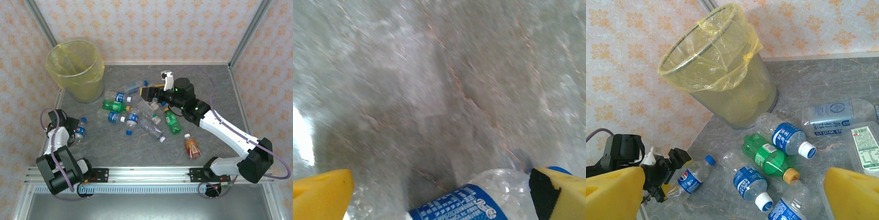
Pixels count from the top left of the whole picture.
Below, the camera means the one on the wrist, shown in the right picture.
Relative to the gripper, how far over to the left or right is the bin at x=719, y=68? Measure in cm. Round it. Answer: From here, 3cm to the left.
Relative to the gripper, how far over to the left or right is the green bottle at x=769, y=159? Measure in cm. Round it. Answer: From here, 7cm to the right.
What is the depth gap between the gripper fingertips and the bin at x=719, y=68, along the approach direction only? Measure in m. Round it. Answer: Still 0.31m.
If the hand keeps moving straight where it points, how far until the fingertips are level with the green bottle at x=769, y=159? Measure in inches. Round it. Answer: 9in or so.
